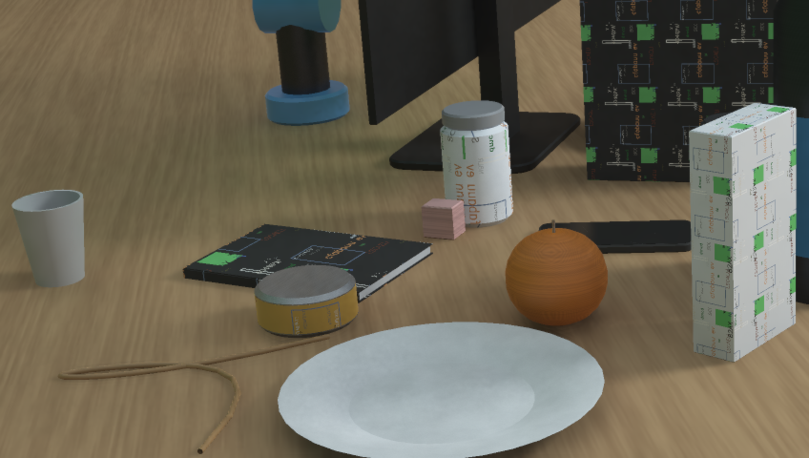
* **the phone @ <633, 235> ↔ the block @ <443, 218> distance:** 0.6 feet
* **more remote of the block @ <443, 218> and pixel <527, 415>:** the block @ <443, 218>
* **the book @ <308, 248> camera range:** 4.7 feet
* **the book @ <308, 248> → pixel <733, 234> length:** 1.5 feet
